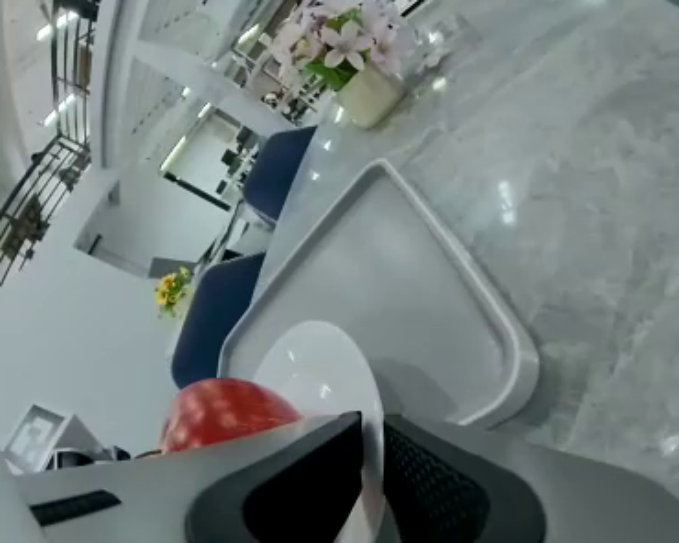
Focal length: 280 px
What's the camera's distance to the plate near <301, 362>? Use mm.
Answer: Maybe 155 millimetres.
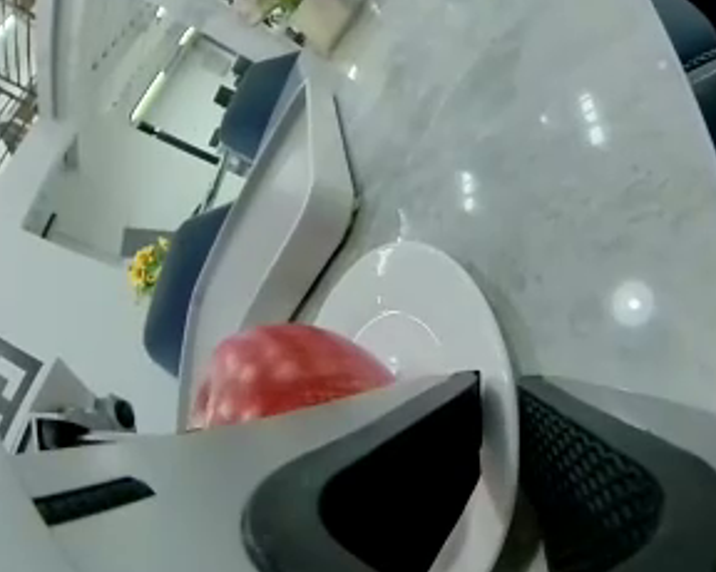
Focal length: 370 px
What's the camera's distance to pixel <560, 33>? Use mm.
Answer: Maybe 123 millimetres.
